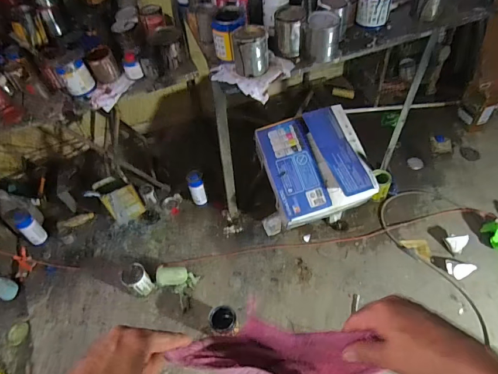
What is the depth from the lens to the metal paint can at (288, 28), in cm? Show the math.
Opposite edges: (292, 5), (285, 57)
Physical span parallel to the image plane ≈ 16.2 cm
Span in the image = √((292 - 285)² + (57 - 5)²) = 52 px
Focal length ≈ 350 px
Distance = focal length · physical span / span in the image = 350 · 16.2 / 52 = 109.0 cm
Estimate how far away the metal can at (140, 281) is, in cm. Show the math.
Opposite edges: (127, 267), (147, 295)
Physical span parallel to the image plane ≈ 15.3 cm
Span in the image = √((147 - 127)² + (295 - 267)²) = 34 px
Distance = focal length · physical span / span in the image = 350 · 15.3 / 34 = 157.5 cm
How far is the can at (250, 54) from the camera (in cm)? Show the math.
Opposite edges: (250, 24), (250, 77)
Physical span parallel to the image plane ≈ 15.2 cm
Span in the image = 77 - 24 = 53 px
Distance = focal length · physical span / span in the image = 350 · 15.2 / 53 = 100.4 cm
